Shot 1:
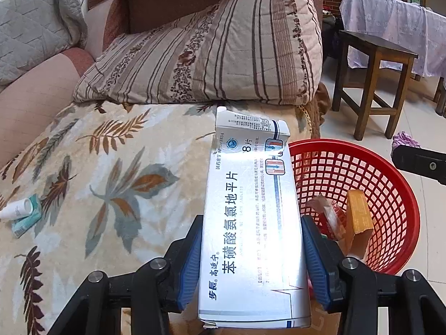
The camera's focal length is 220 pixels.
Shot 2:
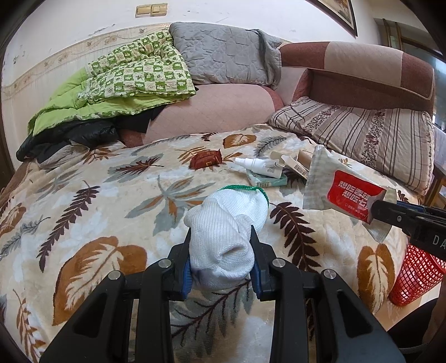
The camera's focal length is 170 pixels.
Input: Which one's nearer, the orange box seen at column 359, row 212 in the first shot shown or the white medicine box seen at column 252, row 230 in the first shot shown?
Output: The white medicine box.
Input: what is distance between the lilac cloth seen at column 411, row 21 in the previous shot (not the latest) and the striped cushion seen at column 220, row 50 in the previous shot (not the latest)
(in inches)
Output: 58.4 in.
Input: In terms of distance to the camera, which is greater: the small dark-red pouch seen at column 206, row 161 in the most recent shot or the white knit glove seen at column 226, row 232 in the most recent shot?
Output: The small dark-red pouch.
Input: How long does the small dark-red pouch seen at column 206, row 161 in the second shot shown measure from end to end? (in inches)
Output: 3.0 in.
